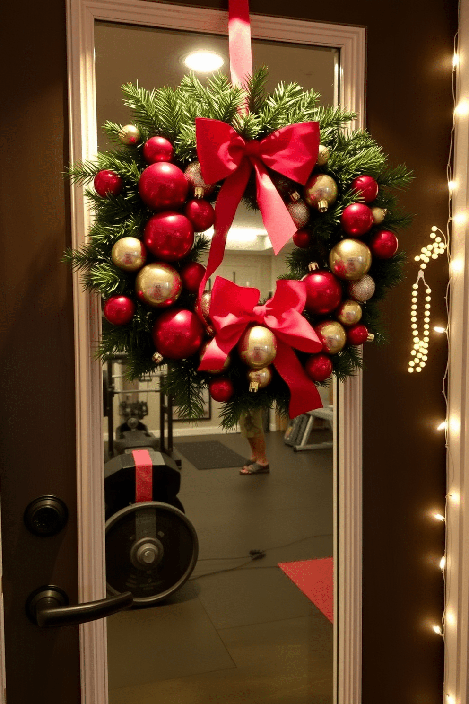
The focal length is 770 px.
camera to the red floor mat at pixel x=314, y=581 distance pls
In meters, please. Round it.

~3.74 meters

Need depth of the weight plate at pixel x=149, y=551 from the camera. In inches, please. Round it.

~138 inches

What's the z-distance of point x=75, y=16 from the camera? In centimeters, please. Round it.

~325 centimeters

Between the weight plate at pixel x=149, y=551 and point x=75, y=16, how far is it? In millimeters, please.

~2336 millimeters

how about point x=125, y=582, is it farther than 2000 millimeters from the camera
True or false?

true

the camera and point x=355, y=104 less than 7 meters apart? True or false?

true

